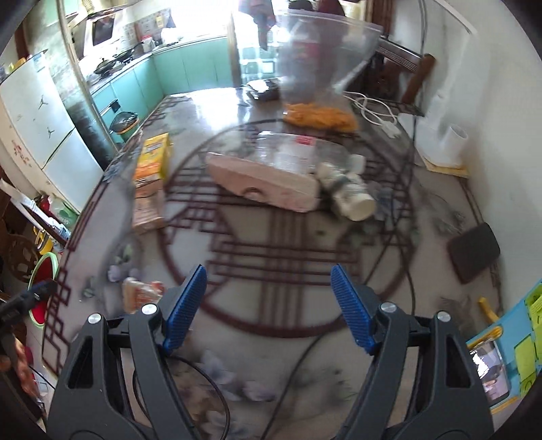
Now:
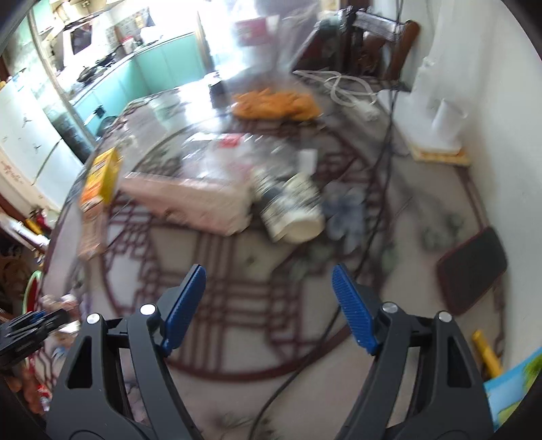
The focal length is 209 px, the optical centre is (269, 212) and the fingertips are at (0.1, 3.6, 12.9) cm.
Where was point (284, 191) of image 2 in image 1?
[351, 180]
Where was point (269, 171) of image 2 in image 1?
[335, 166]
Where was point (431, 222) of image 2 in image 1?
[441, 215]
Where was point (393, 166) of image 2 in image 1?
[413, 174]
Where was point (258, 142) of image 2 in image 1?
[323, 144]
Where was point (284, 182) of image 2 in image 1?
[348, 175]
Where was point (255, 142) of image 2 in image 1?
[319, 144]
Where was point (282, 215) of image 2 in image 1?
[351, 197]
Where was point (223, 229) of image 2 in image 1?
[298, 208]
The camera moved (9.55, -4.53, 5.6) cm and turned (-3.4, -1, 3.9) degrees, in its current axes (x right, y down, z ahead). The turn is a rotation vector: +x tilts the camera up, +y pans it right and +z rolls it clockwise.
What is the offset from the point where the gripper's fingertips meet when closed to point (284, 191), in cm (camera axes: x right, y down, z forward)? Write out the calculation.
In image 1: (351, 180)
Lens distortion: too large to triangulate
Depth by eye ≈ 20.6 cm
Right of the camera = (x - centre x) · depth / focal length = (284 - 269) · 20.6 / 209 = 1.5 cm
Down from the camera = (y - centre y) · depth / focal length = (191 - 212) · 20.6 / 209 = -2.1 cm
From the fingertips = (right, down, depth) - fingertips = (1.5, -2.1, 20.6) - (0.1, 3.6, 12.9) = (1.4, -5.7, 7.7) cm
Between the fingers? no
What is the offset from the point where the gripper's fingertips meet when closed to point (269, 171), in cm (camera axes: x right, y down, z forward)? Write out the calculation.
In image 1: (335, 166)
Lens distortion: too large to triangulate
Depth by eye ≈ 22.8 cm
Right of the camera = (x - centre x) · depth / focal length = (269 - 269) · 22.8 / 209 = 0.0 cm
Down from the camera = (y - centre y) · depth / focal length = (171 - 212) · 22.8 / 209 = -4.5 cm
From the fingertips = (right, down, depth) - fingertips = (0.0, -4.5, 22.8) - (0.1, 3.6, 12.9) = (-0.1, -8.1, 9.9) cm
Between the fingers? no
